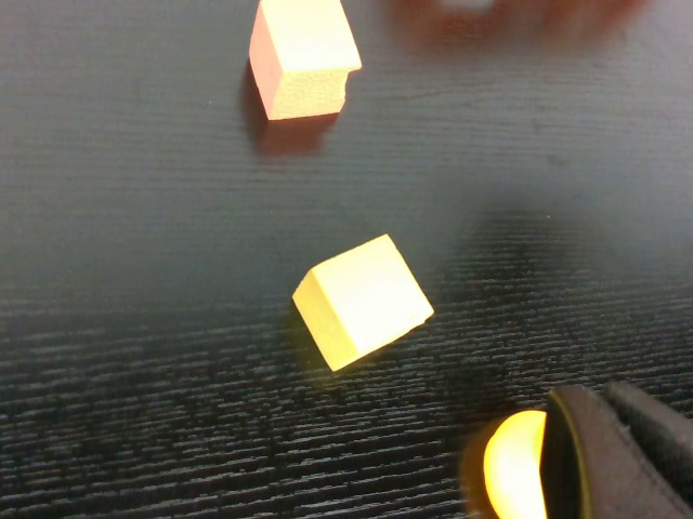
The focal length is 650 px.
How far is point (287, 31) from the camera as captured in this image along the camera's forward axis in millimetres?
282

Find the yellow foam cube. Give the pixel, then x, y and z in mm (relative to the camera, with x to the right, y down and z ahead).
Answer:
(363,302), at (8, 12, 243)

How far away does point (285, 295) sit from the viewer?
27.6 cm

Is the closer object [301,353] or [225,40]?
[301,353]

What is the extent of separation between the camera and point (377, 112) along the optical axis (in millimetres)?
328

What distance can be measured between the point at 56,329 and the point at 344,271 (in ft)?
0.360

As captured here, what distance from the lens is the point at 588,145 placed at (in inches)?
14.15

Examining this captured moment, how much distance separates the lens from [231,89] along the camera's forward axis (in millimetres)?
309

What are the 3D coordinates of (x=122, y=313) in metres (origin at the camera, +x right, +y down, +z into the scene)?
(-0.085, 0.017, 0.255)

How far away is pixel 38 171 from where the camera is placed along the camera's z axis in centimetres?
26.8

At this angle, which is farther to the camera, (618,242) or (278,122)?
(618,242)

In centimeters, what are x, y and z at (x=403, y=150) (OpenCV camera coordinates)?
(3.0, -5.9, 32.3)

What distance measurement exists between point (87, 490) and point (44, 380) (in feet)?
0.139

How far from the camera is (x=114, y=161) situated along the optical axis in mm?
278

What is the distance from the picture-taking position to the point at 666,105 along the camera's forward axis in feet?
1.279

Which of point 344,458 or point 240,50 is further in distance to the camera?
point 240,50

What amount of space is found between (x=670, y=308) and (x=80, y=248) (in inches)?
10.98

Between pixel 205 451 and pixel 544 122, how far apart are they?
0.804 ft
